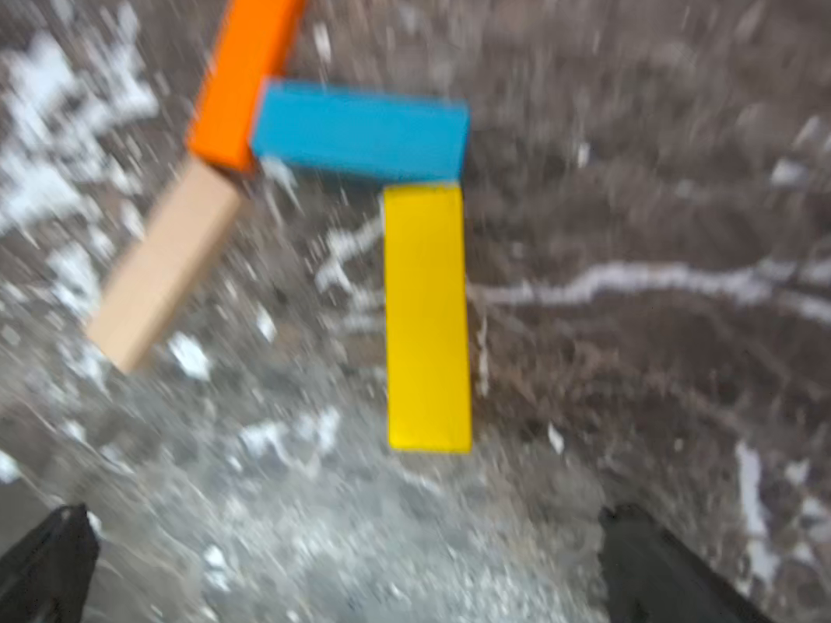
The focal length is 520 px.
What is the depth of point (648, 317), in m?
0.19
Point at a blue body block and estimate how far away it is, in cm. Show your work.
Position in the image: (382, 137)
Edges: (255, 120), (464, 148)
Size in pixels = sqrt((464 - 255)^2 + (148 - 120)^2) = 211 px
Real size: about 8.8 cm
Depth = focal length * real size / size in pixels = 520 * 8.8 / 211 = 21.7 cm
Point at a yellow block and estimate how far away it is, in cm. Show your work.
Position in the image: (423, 208)
Edges: (387, 320), (466, 318)
Size in pixels = sqrt((466 - 387)^2 + (320 - 318)^2) = 79 px
Real size: about 2.9 cm
Depth = focal length * real size / size in pixels = 520 * 2.9 / 79 = 19.1 cm
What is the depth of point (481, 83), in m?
0.22
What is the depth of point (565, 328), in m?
0.20
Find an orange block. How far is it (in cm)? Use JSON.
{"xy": [268, 1], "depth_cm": 23.3}
